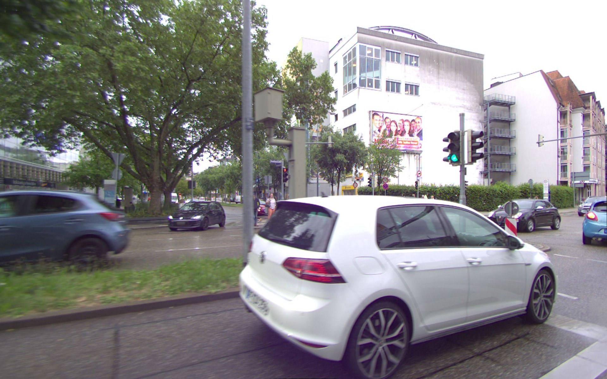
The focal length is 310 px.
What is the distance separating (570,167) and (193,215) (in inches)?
2502

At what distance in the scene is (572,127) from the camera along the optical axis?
52949 mm

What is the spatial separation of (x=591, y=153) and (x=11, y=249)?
3102 inches

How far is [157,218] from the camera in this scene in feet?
67.6

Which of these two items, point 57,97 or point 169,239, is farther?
point 57,97

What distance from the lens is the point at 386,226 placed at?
2672 mm

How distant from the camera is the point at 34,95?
1455 cm

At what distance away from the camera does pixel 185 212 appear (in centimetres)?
1475

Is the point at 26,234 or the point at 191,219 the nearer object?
the point at 26,234

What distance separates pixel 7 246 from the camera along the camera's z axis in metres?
5.19

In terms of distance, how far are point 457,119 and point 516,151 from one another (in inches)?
2273

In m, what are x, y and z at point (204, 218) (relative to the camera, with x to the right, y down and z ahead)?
(-5.01, 1.27, 15.39)

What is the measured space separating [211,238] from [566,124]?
2468 inches

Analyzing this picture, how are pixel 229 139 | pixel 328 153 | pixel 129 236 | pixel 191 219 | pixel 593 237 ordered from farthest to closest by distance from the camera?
pixel 229 139, pixel 328 153, pixel 191 219, pixel 593 237, pixel 129 236

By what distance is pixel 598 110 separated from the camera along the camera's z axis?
6363 centimetres

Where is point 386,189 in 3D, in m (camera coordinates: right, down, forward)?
(9.83, -0.28, 37.82)

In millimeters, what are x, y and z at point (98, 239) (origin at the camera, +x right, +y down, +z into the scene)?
(-3879, 862, 5828)

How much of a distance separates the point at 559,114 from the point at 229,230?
6378 centimetres

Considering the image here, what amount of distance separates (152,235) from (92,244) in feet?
3.42

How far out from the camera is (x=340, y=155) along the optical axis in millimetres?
26857

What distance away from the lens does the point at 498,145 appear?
58.6 meters

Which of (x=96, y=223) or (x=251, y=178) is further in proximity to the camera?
(x=96, y=223)

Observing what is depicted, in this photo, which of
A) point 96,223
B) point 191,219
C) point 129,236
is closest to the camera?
point 96,223
